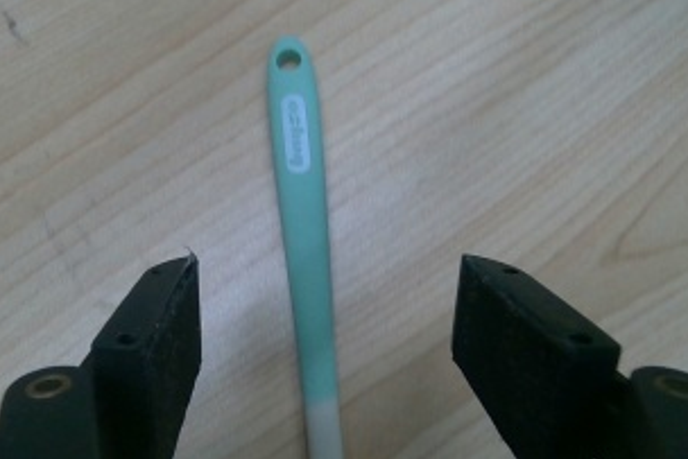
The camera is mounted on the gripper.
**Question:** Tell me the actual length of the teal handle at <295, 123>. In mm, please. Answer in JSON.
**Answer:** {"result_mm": 111}

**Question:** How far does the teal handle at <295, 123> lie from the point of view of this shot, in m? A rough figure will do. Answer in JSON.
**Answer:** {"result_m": 0.15}

